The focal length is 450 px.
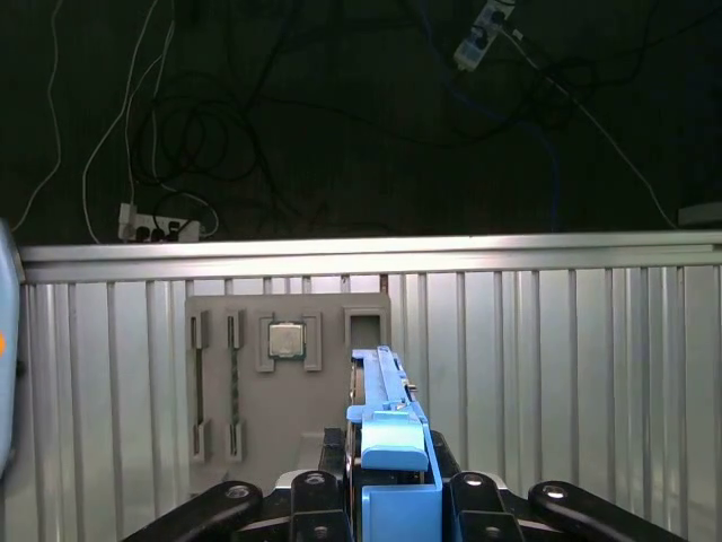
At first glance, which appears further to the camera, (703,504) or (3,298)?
(703,504)

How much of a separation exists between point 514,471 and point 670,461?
169 mm

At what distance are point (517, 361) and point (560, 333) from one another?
5.4cm

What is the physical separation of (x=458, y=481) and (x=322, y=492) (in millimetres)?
36

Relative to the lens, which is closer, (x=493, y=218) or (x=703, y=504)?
(x=703, y=504)

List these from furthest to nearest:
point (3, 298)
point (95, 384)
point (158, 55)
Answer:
point (158, 55)
point (95, 384)
point (3, 298)

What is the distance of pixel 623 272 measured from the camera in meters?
0.467

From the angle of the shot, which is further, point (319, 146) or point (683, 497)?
point (319, 146)

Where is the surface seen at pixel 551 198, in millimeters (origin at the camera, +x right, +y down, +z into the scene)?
(560, -232, 1310)

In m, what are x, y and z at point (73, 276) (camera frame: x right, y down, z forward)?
(-0.290, -0.001, 0.447)

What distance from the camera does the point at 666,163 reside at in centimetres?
131.6

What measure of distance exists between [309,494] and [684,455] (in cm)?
53.1

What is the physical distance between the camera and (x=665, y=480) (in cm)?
47.0

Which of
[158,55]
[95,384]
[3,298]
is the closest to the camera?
[3,298]

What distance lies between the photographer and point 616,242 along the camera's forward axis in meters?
0.464

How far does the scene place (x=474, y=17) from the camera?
1270mm

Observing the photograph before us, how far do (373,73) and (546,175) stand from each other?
582 mm

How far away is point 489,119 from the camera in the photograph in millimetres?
1290

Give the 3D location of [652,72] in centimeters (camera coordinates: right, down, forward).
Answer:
(85.8, -60.1, 129.9)

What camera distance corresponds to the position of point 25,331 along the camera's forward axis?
444 millimetres

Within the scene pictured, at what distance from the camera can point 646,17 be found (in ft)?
4.239

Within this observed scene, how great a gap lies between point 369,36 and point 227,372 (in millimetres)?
1140

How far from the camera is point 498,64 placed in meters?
1.282
